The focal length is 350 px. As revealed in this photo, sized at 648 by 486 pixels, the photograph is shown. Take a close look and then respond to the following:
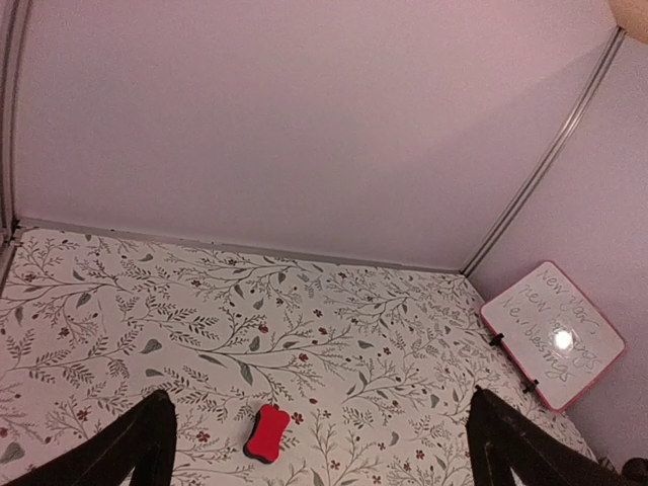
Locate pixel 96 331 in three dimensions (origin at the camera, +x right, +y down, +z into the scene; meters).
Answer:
(-0.284, 0.118, 0.365)

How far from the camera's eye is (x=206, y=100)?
0.462m

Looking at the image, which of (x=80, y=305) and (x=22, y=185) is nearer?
(x=80, y=305)

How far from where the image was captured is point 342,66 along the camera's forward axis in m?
0.502

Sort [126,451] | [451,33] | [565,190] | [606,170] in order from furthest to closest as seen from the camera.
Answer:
[565,190] > [606,170] > [451,33] > [126,451]

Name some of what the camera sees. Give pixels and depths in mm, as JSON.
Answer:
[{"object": "small red eraser block", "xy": [267, 431], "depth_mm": 354}]

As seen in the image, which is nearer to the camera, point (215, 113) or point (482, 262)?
point (215, 113)

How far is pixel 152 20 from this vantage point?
0.356 metres

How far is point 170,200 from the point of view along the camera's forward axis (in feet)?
1.776

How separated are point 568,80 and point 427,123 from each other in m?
0.490

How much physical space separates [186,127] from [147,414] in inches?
18.85

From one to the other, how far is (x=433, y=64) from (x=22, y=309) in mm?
750

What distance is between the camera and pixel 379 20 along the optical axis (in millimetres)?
468

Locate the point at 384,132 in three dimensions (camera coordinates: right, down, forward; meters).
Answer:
(0.118, -0.197, 0.612)

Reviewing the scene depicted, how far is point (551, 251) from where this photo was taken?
0.830 metres

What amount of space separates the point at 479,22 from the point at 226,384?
73.4cm

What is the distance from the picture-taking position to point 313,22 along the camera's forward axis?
0.440m

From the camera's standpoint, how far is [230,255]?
60.7 centimetres
